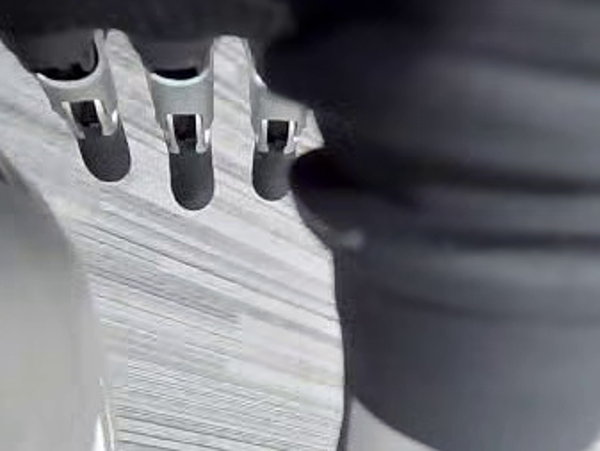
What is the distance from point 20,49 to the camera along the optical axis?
11.1cm

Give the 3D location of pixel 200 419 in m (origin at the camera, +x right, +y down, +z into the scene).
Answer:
(-0.125, 0.242, 0.648)

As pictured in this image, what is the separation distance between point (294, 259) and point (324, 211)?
707 millimetres

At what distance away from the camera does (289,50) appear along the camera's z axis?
0.206ft

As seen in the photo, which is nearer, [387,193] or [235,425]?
[387,193]

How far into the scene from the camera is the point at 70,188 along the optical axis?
58.2 centimetres

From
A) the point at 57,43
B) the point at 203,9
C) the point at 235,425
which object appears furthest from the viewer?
the point at 235,425

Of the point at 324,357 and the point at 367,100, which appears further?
the point at 324,357

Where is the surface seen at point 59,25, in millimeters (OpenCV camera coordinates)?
(-43, -36, 96)

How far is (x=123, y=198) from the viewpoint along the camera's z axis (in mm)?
620

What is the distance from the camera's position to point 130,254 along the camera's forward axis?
61.7 cm

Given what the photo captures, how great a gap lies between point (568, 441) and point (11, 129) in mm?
603

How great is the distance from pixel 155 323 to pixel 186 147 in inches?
18.32

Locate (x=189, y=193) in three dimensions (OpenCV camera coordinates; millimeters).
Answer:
(-52, -14, 248)

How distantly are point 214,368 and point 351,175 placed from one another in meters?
0.644

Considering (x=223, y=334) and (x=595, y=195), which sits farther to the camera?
(x=223, y=334)

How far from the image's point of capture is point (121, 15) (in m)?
0.088

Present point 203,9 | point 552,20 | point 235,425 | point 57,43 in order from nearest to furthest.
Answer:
point 552,20 < point 203,9 < point 57,43 < point 235,425

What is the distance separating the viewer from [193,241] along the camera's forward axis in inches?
26.40

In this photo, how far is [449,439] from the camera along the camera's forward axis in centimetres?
6.3

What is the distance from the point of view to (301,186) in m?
0.069

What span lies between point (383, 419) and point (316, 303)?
0.725m

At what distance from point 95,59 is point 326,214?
115 millimetres
